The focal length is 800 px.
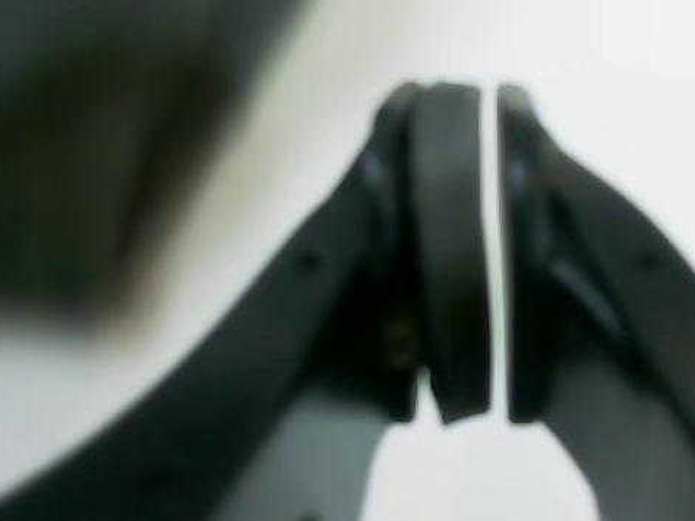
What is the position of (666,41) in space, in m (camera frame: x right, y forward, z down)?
(0.079, 0.185, -0.054)

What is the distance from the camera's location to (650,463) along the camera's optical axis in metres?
0.068

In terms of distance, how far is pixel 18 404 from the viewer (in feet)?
0.672

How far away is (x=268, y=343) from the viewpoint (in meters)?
0.075

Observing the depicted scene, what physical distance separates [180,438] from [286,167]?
5.23 inches

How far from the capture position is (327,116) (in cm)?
19.1

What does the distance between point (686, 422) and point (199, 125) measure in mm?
154

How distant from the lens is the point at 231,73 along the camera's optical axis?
19.3 centimetres

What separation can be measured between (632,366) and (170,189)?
0.478ft

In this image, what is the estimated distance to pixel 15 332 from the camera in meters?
0.205

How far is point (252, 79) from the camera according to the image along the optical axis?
193mm

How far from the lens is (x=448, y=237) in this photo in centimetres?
9.3

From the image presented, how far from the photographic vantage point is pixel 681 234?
18.6 cm

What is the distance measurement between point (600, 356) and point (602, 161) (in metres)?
0.119

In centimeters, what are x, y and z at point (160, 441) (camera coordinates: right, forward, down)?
(-1.3, 6.5, 1.3)

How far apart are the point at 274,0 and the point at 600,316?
0.457 feet

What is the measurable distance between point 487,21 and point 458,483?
0.110 metres

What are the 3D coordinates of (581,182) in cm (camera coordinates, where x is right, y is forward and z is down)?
(2.8, 9.1, -0.9)
